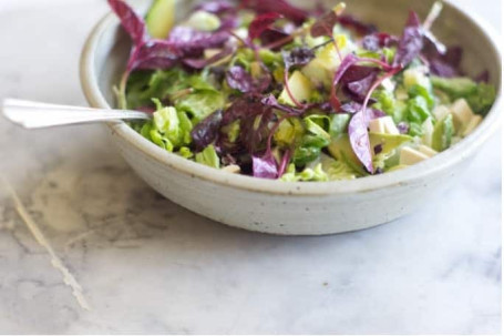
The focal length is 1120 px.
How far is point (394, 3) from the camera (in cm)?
70.5
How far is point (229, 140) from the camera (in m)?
0.596
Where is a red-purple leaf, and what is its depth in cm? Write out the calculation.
Pixel: (360, 140)
Opposite edges: (355, 114), (368, 171)
Apparent size = sqrt((368 - 355)**2 + (171 - 114)**2) = 58 px
Physical size ~ 3.0 cm
Depth = focal length * physical size / apparent size = 1120 * 3.0 / 58 = 57.9 cm
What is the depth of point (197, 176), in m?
0.538
